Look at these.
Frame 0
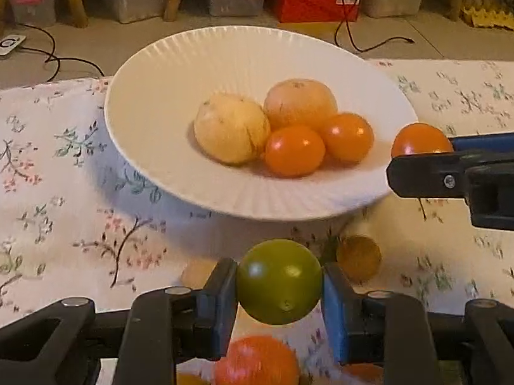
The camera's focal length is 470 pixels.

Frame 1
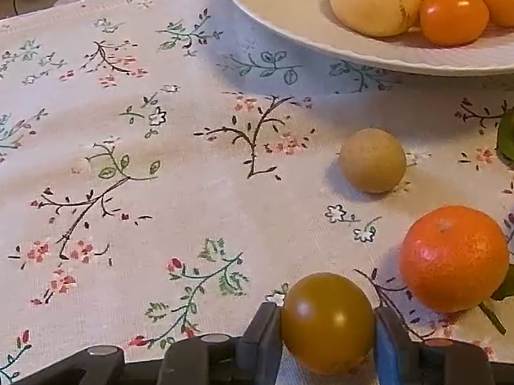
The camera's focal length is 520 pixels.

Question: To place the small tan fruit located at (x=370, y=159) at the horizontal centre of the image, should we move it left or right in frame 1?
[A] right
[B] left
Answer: [B] left

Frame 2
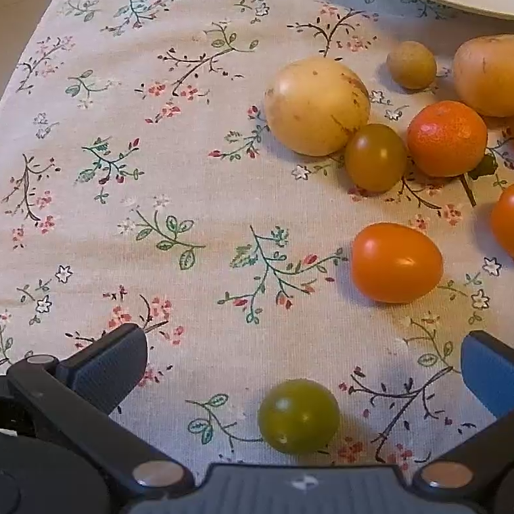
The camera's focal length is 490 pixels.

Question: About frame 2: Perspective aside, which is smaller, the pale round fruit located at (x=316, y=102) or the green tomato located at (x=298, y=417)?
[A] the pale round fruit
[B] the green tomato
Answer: [B] the green tomato

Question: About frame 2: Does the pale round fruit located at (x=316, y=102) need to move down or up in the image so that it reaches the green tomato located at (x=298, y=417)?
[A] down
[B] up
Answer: [A] down

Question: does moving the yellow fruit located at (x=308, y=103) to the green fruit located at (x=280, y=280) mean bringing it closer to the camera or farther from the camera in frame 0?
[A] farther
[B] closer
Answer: [B] closer

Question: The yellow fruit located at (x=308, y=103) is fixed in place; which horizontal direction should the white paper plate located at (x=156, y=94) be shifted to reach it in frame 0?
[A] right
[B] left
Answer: [A] right

